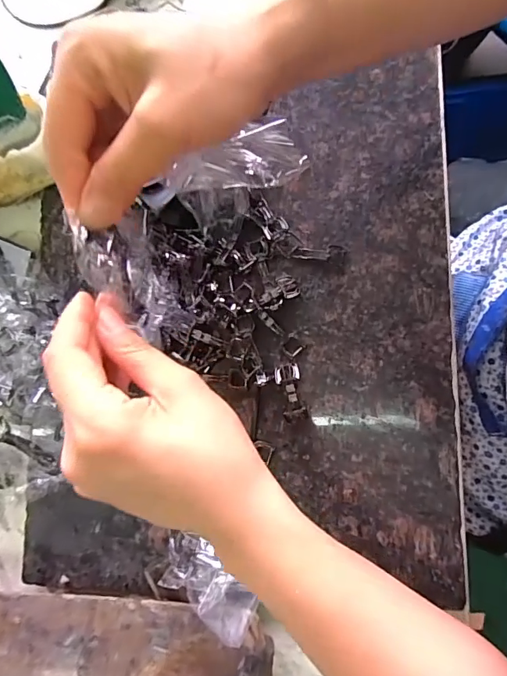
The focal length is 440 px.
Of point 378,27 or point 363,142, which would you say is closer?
point 378,27

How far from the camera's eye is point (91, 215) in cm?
21.7

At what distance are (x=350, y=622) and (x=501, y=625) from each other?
111.8 centimetres

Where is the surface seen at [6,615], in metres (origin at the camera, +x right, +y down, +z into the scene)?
(-0.174, 0.199, 0.340)

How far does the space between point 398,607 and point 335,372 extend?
6.49 inches

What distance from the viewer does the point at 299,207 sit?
367 mm

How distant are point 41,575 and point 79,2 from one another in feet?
1.770

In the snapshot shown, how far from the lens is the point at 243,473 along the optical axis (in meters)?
0.209

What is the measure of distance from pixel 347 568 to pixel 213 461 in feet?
0.297

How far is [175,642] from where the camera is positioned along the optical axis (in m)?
0.327

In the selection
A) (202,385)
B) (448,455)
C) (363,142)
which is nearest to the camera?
(202,385)

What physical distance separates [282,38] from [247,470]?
20.1 cm

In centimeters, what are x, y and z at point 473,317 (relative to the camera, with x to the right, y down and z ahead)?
(21.0, -2.0, 39.7)

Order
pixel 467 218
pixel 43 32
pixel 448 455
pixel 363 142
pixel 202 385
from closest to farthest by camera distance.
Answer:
pixel 202 385 → pixel 448 455 → pixel 363 142 → pixel 43 32 → pixel 467 218

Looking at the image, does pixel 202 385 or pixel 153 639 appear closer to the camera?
pixel 202 385

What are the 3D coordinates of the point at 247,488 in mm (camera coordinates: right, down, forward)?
(-1, 70, 207)

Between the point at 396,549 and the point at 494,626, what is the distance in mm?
982

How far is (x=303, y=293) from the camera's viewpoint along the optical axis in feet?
1.170

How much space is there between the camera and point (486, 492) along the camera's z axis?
0.404 m

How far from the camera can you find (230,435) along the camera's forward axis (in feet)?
0.715

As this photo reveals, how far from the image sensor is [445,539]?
31.8cm

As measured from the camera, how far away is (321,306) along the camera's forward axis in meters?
0.355

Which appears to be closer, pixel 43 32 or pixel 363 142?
pixel 363 142
